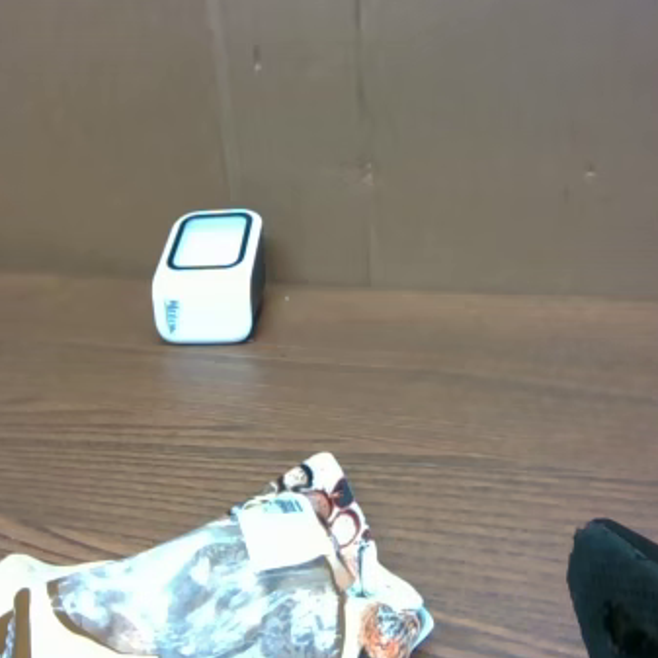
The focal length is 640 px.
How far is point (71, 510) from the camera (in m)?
0.38
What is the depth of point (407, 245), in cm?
61.9
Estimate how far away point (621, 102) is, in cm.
50.1
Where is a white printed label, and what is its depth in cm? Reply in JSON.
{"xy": [284, 532], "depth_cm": 30.9}
